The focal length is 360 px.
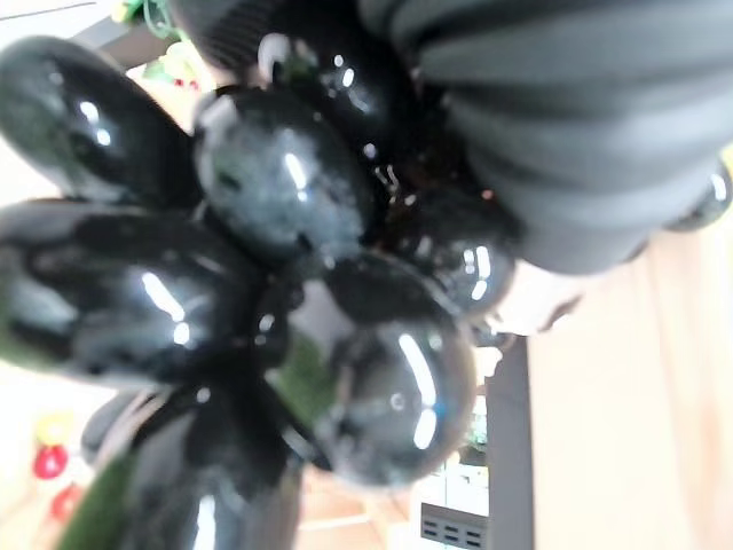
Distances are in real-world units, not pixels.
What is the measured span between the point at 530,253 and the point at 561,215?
13 millimetres

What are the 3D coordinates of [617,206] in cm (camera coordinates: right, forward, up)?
(4.2, 6.2, 1.5)

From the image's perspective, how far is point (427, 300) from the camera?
0.189 ft

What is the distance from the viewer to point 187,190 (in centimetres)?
7.0

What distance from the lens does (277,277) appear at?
2.54 inches

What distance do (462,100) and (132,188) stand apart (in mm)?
60

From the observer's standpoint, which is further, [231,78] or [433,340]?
[231,78]

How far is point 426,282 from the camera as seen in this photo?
2.39 inches

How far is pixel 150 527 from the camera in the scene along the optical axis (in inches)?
1.98

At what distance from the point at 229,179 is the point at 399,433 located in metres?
0.05

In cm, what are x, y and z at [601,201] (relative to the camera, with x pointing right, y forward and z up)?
(3.9, 6.2, 1.6)

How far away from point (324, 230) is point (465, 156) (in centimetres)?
3.2

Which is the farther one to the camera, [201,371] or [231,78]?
[231,78]

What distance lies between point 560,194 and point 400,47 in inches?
1.48

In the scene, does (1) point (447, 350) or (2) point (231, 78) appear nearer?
(1) point (447, 350)

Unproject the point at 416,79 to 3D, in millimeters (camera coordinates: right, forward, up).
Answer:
(8, 69, 41)

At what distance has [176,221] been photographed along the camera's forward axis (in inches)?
2.39

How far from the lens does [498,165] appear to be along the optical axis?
0.07 meters

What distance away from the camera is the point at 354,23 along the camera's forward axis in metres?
0.06

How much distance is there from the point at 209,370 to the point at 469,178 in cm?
6.1

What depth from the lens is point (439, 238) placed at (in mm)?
67
